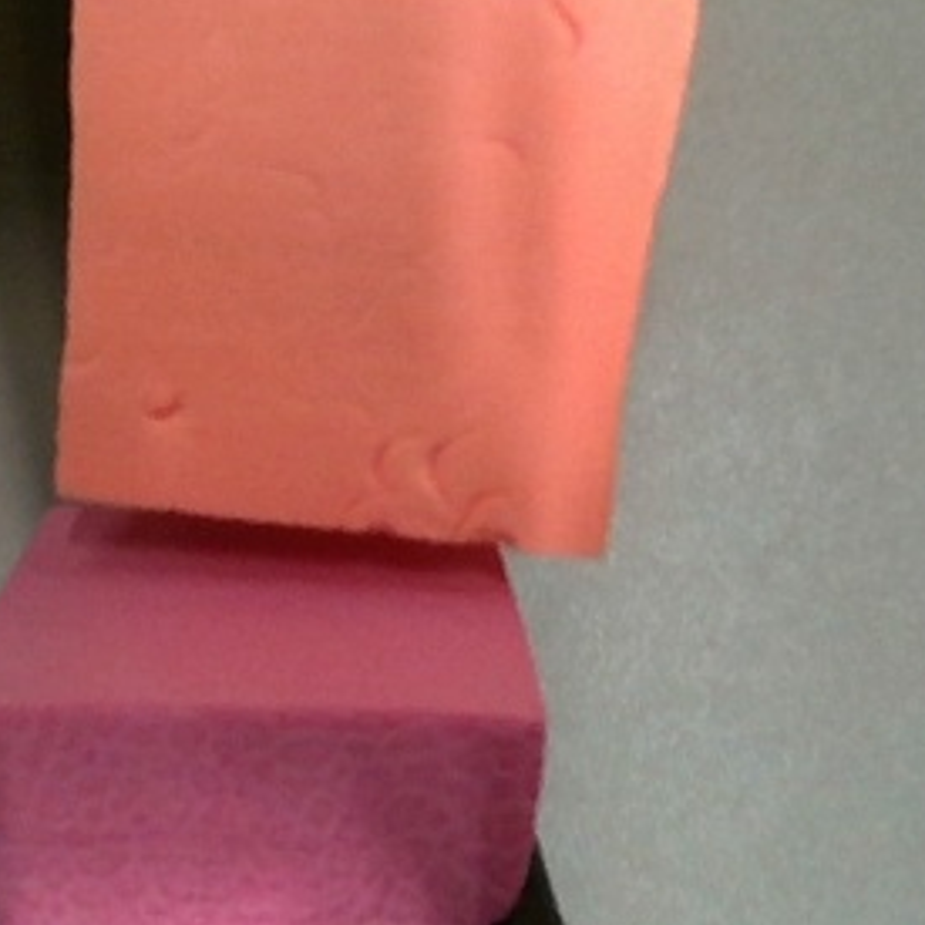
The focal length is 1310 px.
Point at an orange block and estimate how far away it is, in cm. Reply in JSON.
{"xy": [364, 216], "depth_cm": 13.2}
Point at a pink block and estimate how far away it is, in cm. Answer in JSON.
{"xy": [237, 755], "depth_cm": 12.1}
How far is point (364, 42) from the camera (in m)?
0.13
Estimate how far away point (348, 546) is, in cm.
15.3
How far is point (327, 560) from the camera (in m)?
0.15
